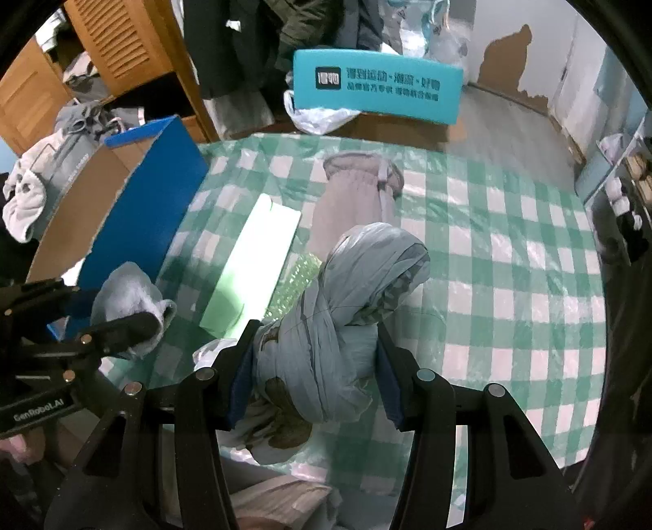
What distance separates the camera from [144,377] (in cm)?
21.7

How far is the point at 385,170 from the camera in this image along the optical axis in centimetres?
23.6

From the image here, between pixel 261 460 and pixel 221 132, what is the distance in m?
0.878

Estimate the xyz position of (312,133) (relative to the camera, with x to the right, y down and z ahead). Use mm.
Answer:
(-6, -278, 486)

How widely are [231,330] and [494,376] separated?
0.279 meters

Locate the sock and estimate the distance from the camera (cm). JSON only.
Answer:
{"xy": [130, 293], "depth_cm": 11.3}

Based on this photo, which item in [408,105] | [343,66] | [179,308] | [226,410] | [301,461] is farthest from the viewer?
[408,105]

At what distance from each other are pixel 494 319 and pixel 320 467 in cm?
23.2

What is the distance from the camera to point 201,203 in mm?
313

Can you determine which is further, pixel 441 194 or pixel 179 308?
pixel 441 194

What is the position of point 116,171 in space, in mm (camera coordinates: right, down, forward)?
(-391, -180, 354)

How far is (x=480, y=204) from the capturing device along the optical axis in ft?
0.883

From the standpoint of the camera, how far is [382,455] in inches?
6.66

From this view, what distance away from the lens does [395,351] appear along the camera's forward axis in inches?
3.46

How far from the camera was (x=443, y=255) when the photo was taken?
10.24 inches

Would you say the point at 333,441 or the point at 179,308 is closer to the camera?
the point at 333,441

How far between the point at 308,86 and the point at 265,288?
424mm

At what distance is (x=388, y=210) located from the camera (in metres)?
0.243
